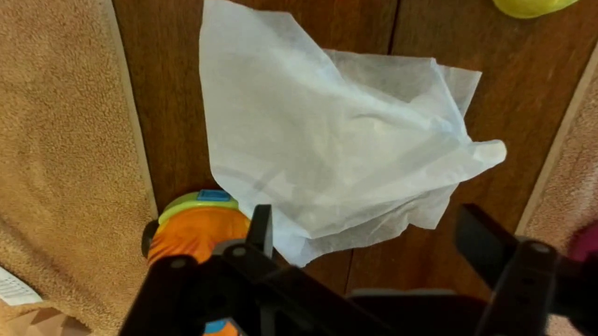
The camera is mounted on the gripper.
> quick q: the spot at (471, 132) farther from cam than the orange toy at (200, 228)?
Yes.
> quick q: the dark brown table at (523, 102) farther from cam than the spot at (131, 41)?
Yes.
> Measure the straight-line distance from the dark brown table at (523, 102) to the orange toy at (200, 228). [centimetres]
24.5 centimetres.
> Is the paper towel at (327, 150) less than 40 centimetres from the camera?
Yes.
